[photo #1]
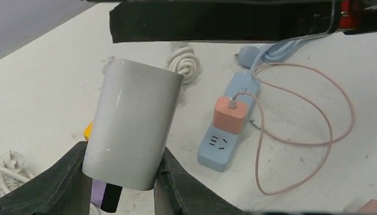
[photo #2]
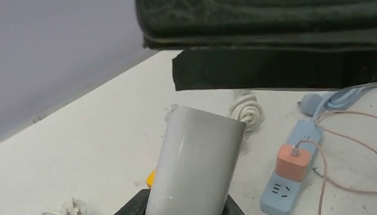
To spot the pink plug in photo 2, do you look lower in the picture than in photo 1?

yes

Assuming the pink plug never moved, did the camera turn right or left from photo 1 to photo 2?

left

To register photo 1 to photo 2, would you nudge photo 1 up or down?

down

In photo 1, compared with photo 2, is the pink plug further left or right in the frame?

left

